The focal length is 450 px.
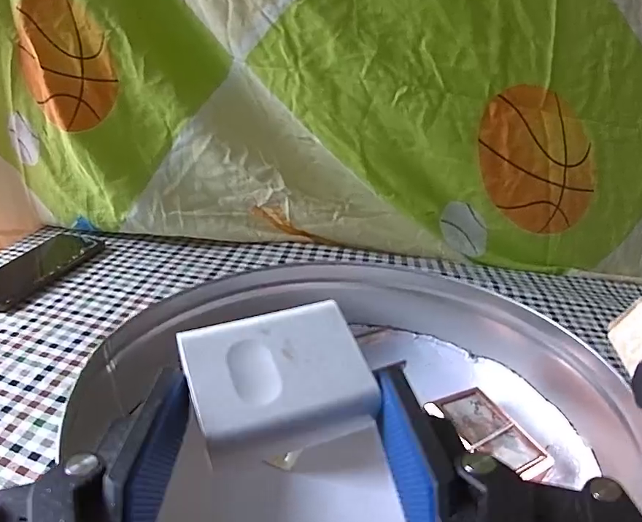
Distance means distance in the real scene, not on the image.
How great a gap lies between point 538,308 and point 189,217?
1.239ft

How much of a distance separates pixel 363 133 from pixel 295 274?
0.205m

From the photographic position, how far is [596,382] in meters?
0.212

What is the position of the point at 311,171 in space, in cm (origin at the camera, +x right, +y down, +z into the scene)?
(-0.9, -9.3, 46.0)

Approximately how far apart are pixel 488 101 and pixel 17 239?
55.3 centimetres

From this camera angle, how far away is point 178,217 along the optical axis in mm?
463

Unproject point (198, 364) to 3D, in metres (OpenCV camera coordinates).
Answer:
(-0.031, 0.026, 0.108)

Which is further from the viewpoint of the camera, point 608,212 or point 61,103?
point 608,212

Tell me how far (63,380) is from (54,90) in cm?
32.0

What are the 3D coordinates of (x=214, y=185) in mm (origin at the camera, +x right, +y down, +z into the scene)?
(-113, -81, 462)

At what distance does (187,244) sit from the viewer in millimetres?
478

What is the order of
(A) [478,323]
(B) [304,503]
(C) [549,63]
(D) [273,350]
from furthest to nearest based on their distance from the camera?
(C) [549,63], (A) [478,323], (B) [304,503], (D) [273,350]

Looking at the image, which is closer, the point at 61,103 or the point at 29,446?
the point at 29,446

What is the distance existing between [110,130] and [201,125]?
0.102m

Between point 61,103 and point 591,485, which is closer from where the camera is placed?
point 591,485

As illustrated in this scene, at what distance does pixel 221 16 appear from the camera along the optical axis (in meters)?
0.385

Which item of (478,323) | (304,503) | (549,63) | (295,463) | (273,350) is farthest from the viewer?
(549,63)

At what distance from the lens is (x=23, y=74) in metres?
0.387

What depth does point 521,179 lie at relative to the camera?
43.5 centimetres

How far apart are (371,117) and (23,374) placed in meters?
0.377

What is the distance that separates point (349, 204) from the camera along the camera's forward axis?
0.477 m

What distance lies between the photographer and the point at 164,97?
1.377 ft

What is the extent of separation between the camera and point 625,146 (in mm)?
408
